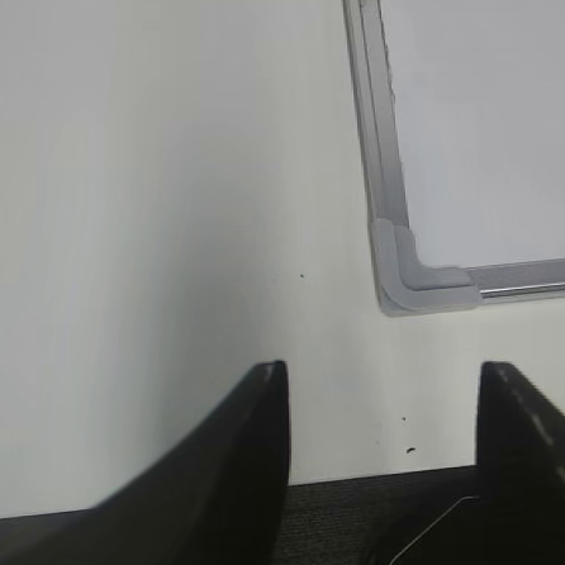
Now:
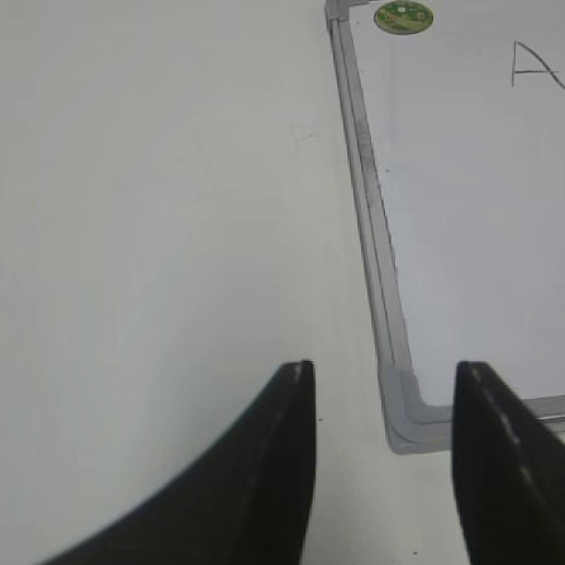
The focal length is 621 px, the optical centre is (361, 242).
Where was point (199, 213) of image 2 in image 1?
[142, 8]
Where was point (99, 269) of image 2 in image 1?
[21, 83]
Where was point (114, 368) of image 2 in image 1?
[57, 213]
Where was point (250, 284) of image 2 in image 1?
[213, 110]
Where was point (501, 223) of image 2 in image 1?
[525, 36]
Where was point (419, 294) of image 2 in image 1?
[420, 130]
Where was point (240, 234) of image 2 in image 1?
[197, 41]
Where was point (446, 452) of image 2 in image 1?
[442, 318]
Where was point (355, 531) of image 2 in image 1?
[341, 399]
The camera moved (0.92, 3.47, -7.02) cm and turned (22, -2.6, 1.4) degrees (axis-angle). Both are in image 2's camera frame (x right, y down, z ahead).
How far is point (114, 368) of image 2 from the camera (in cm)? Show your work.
In image 1: (57, 213)
Lens distortion: small
Without the rotation = (57, 213) rotated by (-22, 2.6, -1.4) degrees = (77, 465)
Parallax in y = 465 - 368 = 97 px
Pixels from centre = 465 - 242 = 223 px
Depth = (focal length · move down - pixels from centre · move ahead) / parallax = (621 · 3.47 - 223 · (-7.02)) / 97 = (2154.87 - (-1565.46)) / 97 = 3720.33 / 97 = 38.4 cm
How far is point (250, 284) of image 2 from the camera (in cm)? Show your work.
In image 1: (213, 110)
Lens distortion: small
Without the rotation = (213, 110) rotated by (-22, 2.6, -1.4) degrees = (243, 355)
Parallax in y = 355 - 284 = 71 px
Pixels from centre = 355 - 242 = 113 px
Depth = (focal length · move down - pixels from centre · move ahead) / parallax = (621 · 3.47 - 113 · (-7.02)) / 71 = (2154.87 - (-793.26)) / 71 = 2948.13 / 71 = 41.5 cm
